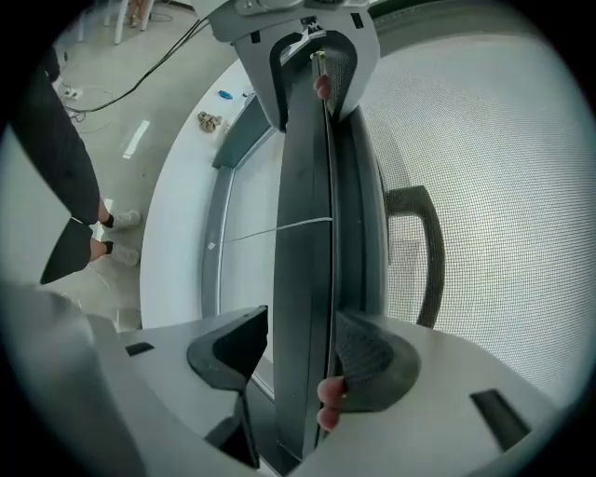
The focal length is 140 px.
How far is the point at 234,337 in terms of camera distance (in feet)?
0.208

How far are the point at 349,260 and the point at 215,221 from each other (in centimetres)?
71.2

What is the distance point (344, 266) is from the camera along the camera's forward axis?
0.373 ft

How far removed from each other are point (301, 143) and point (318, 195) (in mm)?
82

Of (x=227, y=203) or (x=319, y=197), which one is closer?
(x=319, y=197)

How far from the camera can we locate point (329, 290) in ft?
0.358

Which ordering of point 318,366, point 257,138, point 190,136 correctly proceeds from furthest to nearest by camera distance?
1. point 190,136
2. point 257,138
3. point 318,366

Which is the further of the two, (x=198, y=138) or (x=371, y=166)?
(x=198, y=138)

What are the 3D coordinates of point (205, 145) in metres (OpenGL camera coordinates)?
(-0.550, 0.539, -0.625)

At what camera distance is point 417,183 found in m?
0.122

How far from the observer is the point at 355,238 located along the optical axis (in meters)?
0.111

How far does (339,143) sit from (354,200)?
70 mm

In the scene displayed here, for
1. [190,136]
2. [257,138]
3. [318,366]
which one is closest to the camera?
[318,366]

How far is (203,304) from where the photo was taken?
1.829ft

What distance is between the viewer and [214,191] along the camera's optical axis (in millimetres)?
655

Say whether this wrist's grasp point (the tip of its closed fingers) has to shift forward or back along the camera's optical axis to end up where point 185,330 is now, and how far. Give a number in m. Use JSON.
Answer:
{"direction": "back", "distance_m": 0.056}

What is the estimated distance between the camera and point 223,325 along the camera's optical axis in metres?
0.064

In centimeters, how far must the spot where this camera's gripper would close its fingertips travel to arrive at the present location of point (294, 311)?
3.1

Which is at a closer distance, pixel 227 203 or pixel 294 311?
pixel 294 311

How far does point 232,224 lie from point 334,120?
58.6 centimetres

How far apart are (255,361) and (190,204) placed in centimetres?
78.9

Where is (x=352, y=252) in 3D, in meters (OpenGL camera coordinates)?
(0.042, -0.011, -0.111)

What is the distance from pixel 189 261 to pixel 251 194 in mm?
466

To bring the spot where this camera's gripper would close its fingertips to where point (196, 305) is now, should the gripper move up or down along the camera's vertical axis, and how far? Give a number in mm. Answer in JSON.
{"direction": "down", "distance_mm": 278}

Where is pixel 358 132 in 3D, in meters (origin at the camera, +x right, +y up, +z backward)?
(0.058, 0.108, -0.116)

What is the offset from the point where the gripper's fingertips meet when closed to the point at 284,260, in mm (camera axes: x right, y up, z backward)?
(-11, 30, -44)

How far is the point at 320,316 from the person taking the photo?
111 mm
